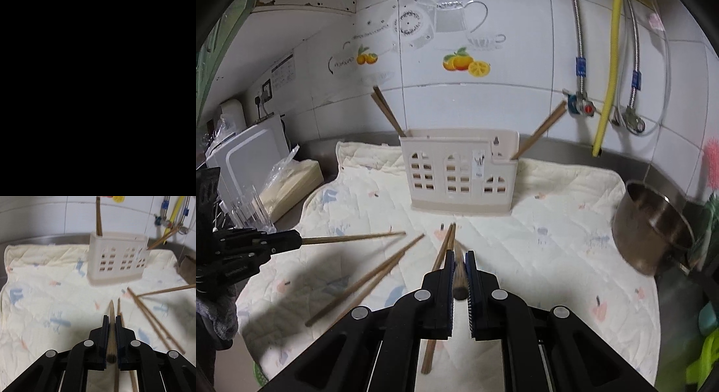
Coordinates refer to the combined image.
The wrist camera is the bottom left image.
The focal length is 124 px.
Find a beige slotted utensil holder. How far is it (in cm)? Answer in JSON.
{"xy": [117, 259], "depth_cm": 32.5}
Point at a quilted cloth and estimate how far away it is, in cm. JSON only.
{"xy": [41, 302], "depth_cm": 26.1}
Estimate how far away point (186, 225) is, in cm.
54.8
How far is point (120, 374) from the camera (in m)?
0.171
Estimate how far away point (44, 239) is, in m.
0.319
